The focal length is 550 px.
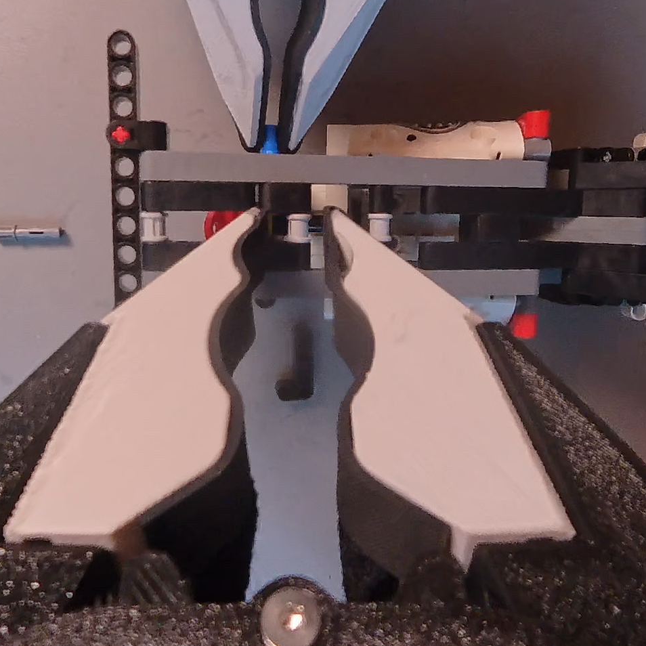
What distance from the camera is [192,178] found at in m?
0.145

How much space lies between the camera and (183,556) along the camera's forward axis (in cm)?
7.2

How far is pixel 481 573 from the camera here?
0.215ft

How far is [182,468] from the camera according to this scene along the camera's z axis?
0.072 meters

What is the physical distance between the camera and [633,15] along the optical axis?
0.769 feet

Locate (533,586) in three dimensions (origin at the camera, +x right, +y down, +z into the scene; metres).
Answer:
(0.023, 0.028, 0.063)

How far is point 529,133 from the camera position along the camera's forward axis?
17.2 centimetres

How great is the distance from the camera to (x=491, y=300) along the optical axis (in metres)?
0.179

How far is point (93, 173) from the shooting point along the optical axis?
0.655ft

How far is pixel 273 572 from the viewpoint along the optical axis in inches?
9.91
